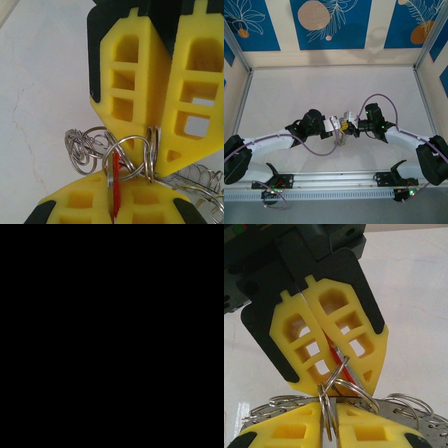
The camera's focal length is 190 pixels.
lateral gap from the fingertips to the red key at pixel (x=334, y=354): Right 0.2 cm
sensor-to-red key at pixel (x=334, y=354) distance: 8.5 cm
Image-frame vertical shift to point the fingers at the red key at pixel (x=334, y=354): Up
